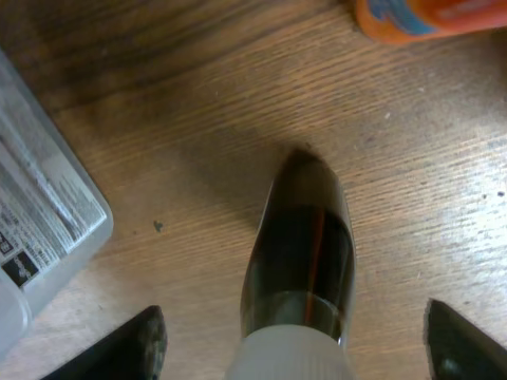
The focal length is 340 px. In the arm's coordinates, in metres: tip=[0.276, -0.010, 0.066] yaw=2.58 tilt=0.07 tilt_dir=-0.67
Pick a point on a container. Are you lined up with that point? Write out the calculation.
Container: pixel (31, 216)
Spot straight below the gripper: (296, 196)
Gap right in the picture ≈ -0.097 m
Gap up in the picture ≈ 0.010 m, after correcting for the viewing angle (in raw pixels, the point is below the landing spot)
Picture right, in the arm's axes = (cos(yaw), sin(yaw)) = (cos(2.58), sin(2.58)) = (-0.846, 0.533)
Picture up, in the arm's axes = (-sin(yaw), cos(yaw)) = (-0.533, -0.846)
Move = gap right × picture right + gap up × picture up = -0.097 × (-0.846, 0.533) + 0.010 × (-0.533, -0.846) = (0.077, -0.060) m
Goal = tip + move = (0.276, -0.010) + (0.077, -0.060) = (0.353, -0.070) m
Length of the move = √(0.077² + (-0.060)²) = 0.098 m
Lined up (within 0.02 m)? 0.098 ≥ 0.02, so no
